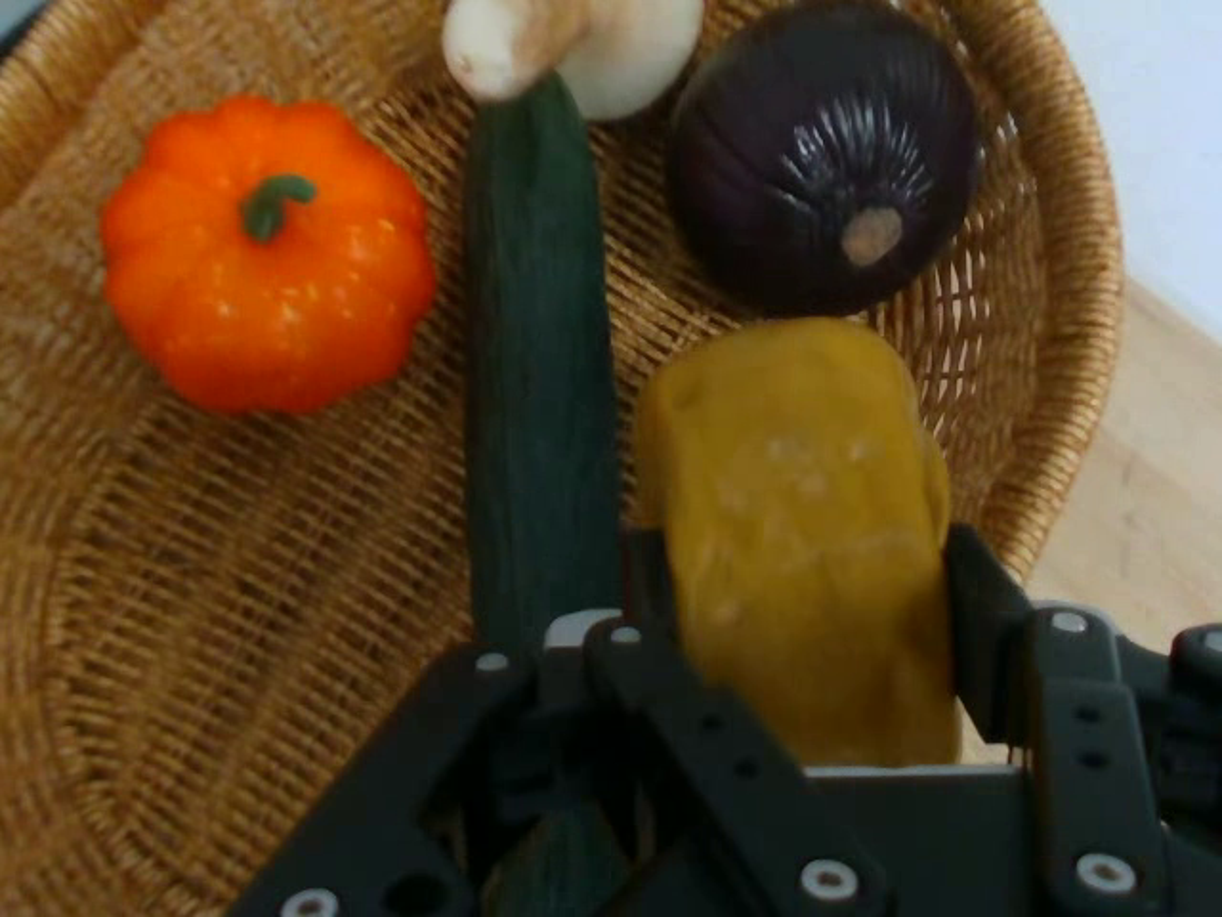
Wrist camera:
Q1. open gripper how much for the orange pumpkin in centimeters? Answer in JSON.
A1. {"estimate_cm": 7.6}

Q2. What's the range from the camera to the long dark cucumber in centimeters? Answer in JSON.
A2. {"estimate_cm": 27.4}

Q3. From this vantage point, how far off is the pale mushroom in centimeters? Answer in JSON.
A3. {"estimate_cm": 30.3}

